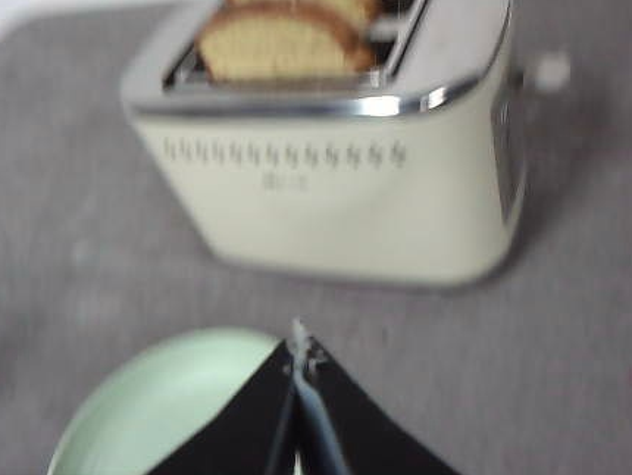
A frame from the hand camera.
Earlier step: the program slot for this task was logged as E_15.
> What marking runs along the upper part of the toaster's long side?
a row of small dark marks
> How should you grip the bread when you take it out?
gently, without squashing it
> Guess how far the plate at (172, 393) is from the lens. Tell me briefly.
Roughly 475 mm from the viewpoint.
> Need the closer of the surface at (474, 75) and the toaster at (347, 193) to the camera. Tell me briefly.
The surface at (474, 75).
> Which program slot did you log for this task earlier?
The program slot logged earlier was E_15.
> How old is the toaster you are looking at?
I can't tell the toaster's age from this photo.
